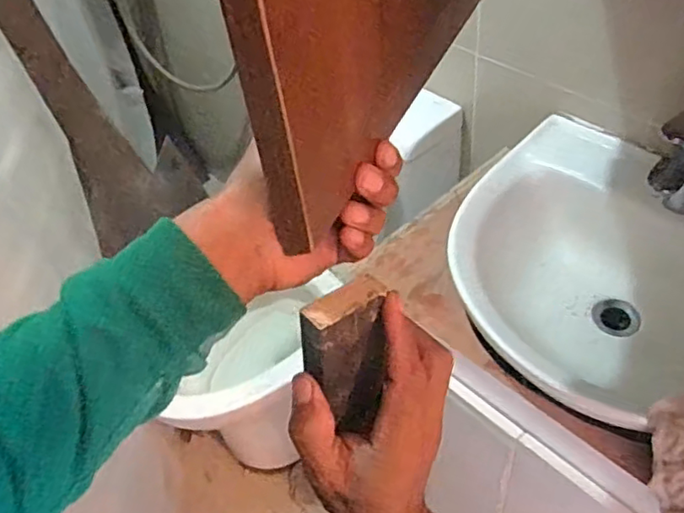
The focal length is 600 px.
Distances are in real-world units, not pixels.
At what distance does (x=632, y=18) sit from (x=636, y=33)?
0.064 feet

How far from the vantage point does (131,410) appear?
317 mm

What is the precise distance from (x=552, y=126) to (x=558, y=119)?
0.043ft

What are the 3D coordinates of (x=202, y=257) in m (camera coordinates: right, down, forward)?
(-0.071, 0.001, 0.316)

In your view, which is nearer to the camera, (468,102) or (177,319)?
(177,319)

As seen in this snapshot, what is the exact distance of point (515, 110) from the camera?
1.115 m

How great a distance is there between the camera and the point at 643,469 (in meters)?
0.582

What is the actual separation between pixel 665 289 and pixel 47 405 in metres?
0.720

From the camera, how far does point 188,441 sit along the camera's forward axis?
1446 millimetres

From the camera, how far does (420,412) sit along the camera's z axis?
1.163 ft

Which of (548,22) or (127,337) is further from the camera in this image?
(548,22)

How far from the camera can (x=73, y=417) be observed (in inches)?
11.60

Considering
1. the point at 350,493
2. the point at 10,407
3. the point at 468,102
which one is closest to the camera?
the point at 10,407

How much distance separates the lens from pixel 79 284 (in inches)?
12.09

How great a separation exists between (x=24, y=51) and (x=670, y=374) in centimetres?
111.5

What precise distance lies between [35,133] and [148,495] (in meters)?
0.677

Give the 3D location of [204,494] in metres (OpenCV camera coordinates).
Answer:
(-0.293, 0.511, 1.323)

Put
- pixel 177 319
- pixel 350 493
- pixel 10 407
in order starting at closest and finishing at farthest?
pixel 10 407 < pixel 177 319 < pixel 350 493

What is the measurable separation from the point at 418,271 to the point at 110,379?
1.906 feet

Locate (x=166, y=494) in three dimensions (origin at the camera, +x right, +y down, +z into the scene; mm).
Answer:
(-350, 477, 1242)

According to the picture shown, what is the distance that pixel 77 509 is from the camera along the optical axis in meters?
0.934

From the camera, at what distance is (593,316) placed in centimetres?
79.1

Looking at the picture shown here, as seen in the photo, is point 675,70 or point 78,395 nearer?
point 78,395
